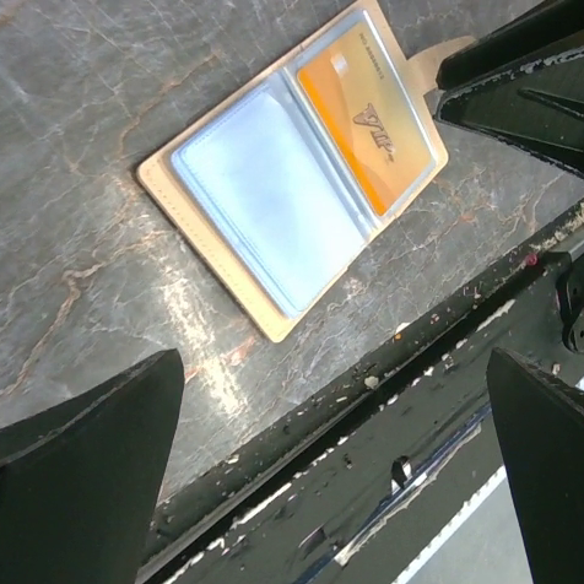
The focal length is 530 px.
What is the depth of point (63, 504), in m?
0.084
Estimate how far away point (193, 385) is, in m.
0.246
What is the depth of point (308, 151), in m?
0.255
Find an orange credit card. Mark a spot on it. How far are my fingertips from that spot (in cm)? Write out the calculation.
Where the fingertips would meet: at (333, 362), depth ≈ 14.9 cm
Orange credit card: at (349, 82), depth ≈ 26.6 cm
Ahead = object depth - fingertip depth = 26.6 - 14.9 = 11.7 cm
Right of the fingertips ≈ 0.6 cm
Down from the fingertips ≈ -12.6 cm
Total distance = √(ahead² + right² + down²) = √(11.7² + 0.6² + (-12.6)²) = 17.2 cm
